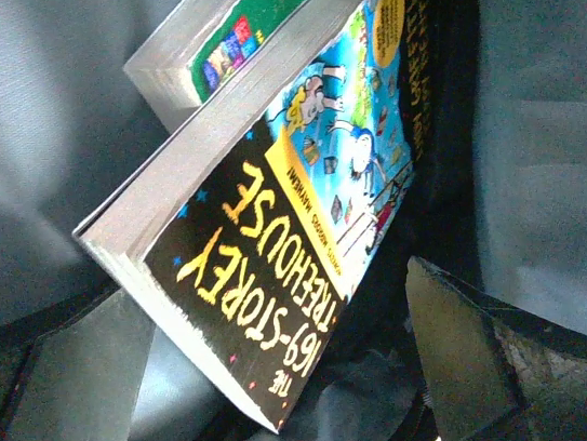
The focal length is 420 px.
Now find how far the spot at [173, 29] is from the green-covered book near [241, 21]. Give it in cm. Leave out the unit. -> 2.0
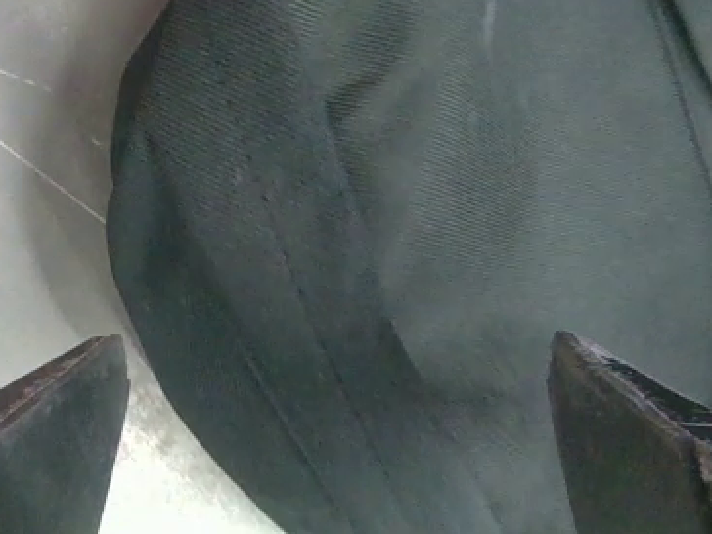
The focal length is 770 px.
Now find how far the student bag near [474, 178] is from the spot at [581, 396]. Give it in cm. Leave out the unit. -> 9.4
